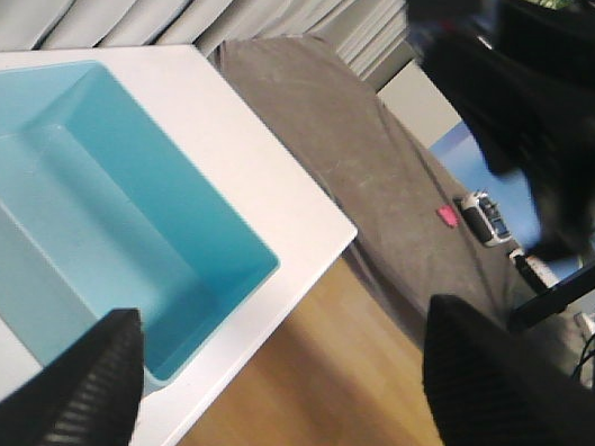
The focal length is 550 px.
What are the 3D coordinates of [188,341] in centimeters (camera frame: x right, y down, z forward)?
(-10.8, 11.6, 55.6)

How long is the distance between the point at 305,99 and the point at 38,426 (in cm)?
123.0

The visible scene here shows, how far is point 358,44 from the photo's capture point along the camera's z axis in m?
1.915

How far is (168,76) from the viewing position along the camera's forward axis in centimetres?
86.8

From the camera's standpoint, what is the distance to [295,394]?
1.677m

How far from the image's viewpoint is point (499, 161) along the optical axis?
0.892 ft

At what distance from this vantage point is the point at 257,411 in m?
1.545

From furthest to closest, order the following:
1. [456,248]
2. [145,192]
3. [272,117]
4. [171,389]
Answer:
[456,248] > [272,117] > [145,192] > [171,389]

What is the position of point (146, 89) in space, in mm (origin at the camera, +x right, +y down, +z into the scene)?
(-223, -197, 803)

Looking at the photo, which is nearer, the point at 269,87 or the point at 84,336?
the point at 84,336

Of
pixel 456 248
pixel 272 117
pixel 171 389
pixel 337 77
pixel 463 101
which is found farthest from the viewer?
pixel 337 77

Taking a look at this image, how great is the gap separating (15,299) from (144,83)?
1.470 ft

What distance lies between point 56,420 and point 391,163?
1322mm

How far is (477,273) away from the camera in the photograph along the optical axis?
1.264 m

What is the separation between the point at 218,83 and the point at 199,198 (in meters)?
0.426

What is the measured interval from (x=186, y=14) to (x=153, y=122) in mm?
369

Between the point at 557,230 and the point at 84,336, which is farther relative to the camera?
the point at 557,230

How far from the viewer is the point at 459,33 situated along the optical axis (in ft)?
0.756

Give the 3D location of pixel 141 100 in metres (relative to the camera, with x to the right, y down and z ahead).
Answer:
(-0.223, -0.174, 0.777)

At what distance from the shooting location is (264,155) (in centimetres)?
93.1

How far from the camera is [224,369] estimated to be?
59.1cm

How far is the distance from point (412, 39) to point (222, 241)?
41.7 centimetres

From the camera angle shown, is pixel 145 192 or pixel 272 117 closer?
pixel 145 192
